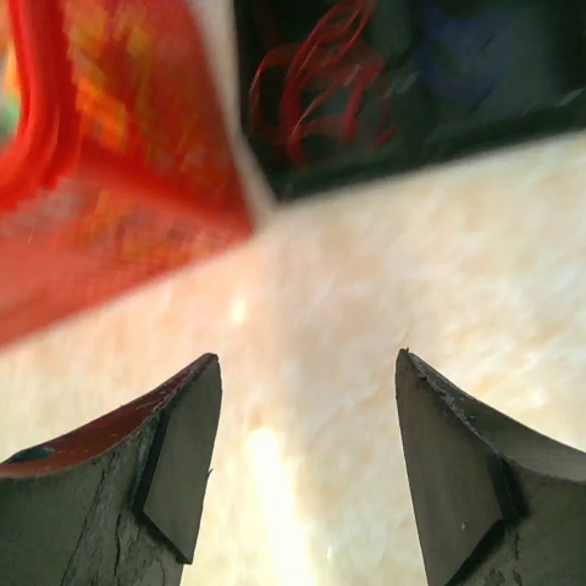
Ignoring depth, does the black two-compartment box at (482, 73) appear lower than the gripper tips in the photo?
no

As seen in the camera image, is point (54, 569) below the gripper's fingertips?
yes

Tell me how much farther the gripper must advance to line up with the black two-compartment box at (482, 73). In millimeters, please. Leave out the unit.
275

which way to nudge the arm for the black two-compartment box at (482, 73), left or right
right

